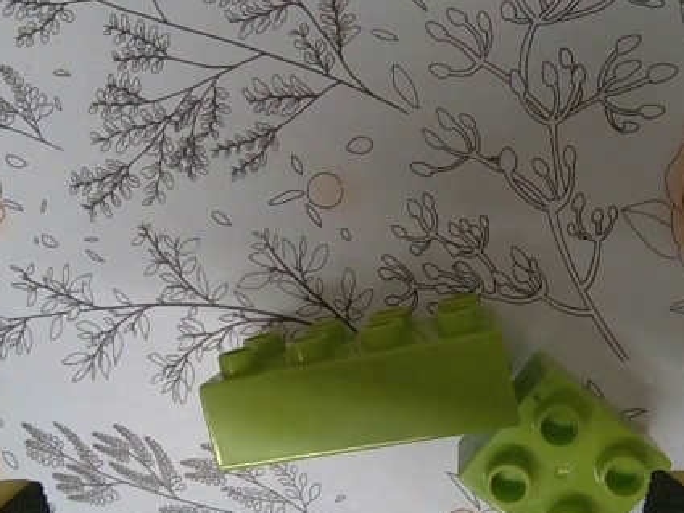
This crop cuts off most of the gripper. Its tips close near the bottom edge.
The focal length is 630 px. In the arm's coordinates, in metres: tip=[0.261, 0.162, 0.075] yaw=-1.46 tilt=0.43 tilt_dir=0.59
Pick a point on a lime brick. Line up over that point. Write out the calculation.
Lime brick: pixel (565, 475)
Spot straight below the gripper: (378, 434)
Offset right in the image ~ 0.037 m
Offset up in the image ~ -0.011 m
Image right, in the arm's axes = (cos(yaw), sin(yaw)) = (cos(-1.46), sin(-1.46)) = (0.111, -0.994)
Image up, in the arm's axes = (-sin(yaw), cos(yaw)) = (0.994, 0.111)
Move = offset right * image right + offset up * image up = 0.037 * (0.111, -0.994) + (-0.011) * (0.994, 0.111) = (-0.007, -0.038) m
Goal = tip + move = (0.261, 0.162) + (-0.007, -0.038) = (0.254, 0.124) m
Length of the move = sqrt((-0.007)**2 + (-0.038)**2) = 0.039 m
Already lined up (within 0.02 m)? 0.039 >= 0.02, so no
